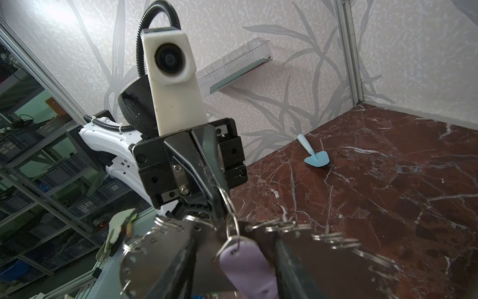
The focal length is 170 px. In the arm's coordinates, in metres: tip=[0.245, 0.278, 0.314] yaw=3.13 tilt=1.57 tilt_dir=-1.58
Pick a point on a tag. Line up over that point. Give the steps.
Tag: at (244, 266)
Spot straight below the gripper: (230, 247)
Error right in the image ≈ 0.006 m
Error up in the image ≈ -0.010 m
Image right, in the arm's axes = (cos(yaw), sin(yaw)) = (cos(3.13), sin(3.13)) = (-1.000, 0.012)
Image up, in the arm's axes = (-sin(yaw), cos(yaw)) = (-0.012, -1.000)
Move = error right · image right + error up · image up = 0.006 · (-1.000, 0.012) + (-0.010) · (-0.012, -1.000) = (-0.006, 0.010) m
Goal = tip + move = (0.245, 0.278) + (-0.006, 0.010) = (0.239, 0.288) m
Length of the move = √((-0.006)² + 0.010²) = 0.012 m
Lined up before moving (within 0.02 m)? 0.012 < 0.02, so yes
